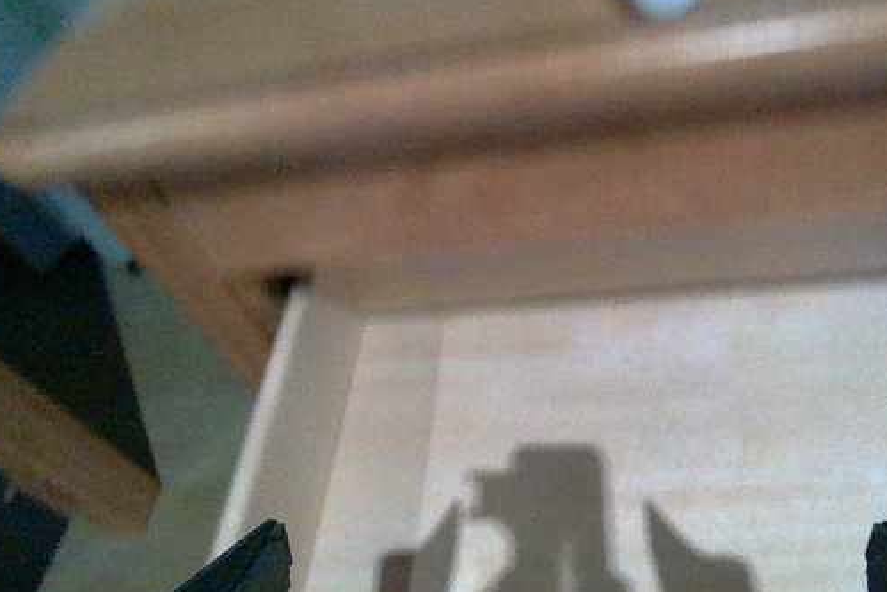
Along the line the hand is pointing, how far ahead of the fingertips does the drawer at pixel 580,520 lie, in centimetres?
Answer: 20.2
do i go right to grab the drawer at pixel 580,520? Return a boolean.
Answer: true
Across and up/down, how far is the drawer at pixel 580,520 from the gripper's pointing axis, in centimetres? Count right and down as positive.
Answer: [2.4, 16.7]
